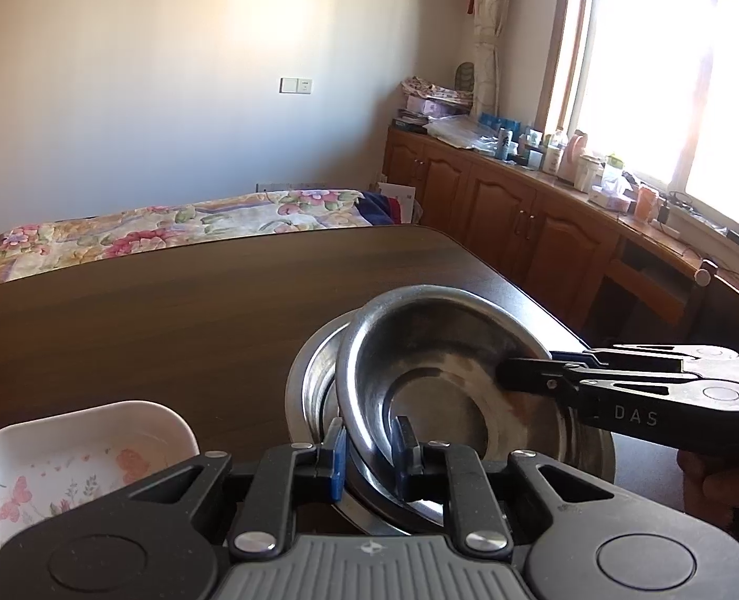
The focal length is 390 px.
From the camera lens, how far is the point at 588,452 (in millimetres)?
163

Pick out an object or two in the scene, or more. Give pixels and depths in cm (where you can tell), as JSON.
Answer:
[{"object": "bed", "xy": [160, 225], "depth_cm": 112.0}, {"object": "dark wooden table", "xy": [160, 314], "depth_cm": 30.4}, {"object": "larger steel bowl", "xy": [312, 372]}]

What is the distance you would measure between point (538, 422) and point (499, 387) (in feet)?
0.10

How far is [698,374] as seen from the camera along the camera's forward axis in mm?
136

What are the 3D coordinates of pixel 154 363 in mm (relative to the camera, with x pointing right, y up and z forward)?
(-159, -44, 255)

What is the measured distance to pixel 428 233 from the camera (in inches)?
21.56

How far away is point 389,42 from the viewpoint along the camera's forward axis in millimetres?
1948

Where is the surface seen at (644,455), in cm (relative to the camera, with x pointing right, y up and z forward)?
(22.1, -11.8, 23.7)

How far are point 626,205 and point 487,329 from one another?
1.41m

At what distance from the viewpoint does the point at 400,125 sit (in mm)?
2163

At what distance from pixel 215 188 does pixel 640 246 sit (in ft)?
6.61

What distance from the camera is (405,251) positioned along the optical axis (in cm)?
48.1

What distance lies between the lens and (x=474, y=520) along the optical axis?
0.06m

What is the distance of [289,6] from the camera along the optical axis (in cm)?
161.4

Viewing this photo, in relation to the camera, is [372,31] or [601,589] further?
[372,31]

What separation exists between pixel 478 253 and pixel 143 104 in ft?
6.00

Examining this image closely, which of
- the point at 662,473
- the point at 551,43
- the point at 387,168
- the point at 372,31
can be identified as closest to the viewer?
the point at 662,473

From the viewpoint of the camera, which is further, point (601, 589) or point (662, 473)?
point (662, 473)
